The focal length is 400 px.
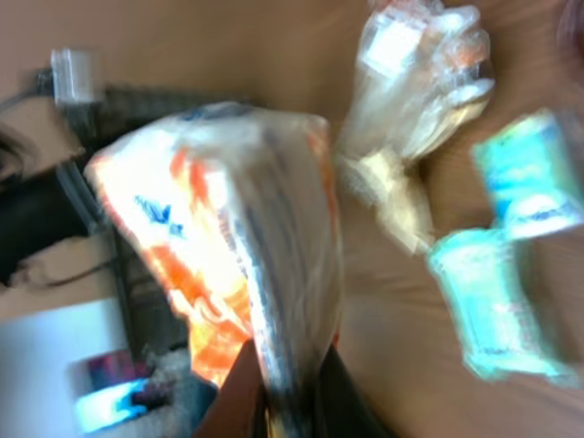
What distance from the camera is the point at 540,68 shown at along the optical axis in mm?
262

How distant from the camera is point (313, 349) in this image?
0.276 feet

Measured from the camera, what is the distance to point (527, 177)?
0.252m

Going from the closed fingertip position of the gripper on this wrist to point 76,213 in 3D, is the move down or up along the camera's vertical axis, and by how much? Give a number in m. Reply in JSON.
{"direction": "up", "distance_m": 0.039}

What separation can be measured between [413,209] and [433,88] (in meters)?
0.110

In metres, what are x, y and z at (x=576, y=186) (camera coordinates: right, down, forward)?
(0.176, -0.020, 0.238)

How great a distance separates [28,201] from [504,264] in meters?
0.350

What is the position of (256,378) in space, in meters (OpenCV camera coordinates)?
(-0.007, 0.030, 0.074)

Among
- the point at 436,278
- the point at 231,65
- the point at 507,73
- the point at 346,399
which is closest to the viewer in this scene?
the point at 346,399

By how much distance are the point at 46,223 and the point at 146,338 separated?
0.297 meters

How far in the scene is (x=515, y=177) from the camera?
25.9 centimetres

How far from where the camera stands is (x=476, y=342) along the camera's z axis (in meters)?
0.304

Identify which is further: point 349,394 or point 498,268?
point 498,268

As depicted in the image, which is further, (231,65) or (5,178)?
(231,65)

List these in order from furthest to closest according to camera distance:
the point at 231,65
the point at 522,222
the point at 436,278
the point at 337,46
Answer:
the point at 231,65 → the point at 337,46 → the point at 436,278 → the point at 522,222

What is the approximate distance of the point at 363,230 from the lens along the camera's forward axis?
0.466m

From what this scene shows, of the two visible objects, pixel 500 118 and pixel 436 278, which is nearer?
pixel 500 118

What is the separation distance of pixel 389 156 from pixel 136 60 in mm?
800

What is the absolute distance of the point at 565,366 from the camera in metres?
0.277

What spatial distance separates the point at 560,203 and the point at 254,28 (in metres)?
0.556

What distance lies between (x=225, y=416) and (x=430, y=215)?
13.46 inches

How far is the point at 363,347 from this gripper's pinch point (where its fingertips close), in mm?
438

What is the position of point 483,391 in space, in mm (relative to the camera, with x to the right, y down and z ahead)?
(171, 153, 345)

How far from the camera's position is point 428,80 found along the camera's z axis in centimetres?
29.5

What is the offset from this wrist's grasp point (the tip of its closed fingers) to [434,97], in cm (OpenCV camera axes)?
(10.6, -12.6, 19.8)

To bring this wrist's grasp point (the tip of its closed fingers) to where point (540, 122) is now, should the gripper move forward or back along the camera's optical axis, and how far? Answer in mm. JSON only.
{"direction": "forward", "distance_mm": 150}

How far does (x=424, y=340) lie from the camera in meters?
0.404
